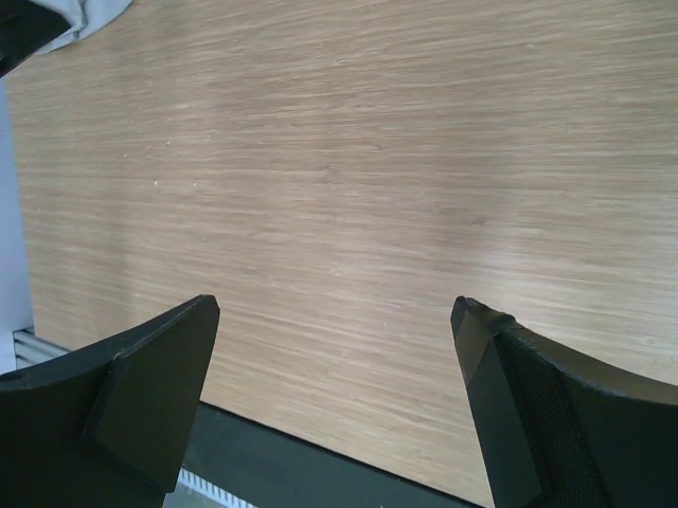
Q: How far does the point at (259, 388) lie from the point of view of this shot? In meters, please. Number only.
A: 0.462
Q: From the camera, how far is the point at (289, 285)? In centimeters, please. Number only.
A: 41.9
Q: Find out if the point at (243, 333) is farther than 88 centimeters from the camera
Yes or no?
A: no
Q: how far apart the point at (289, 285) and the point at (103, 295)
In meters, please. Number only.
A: 0.327
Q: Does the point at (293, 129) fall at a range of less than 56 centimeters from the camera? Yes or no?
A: yes
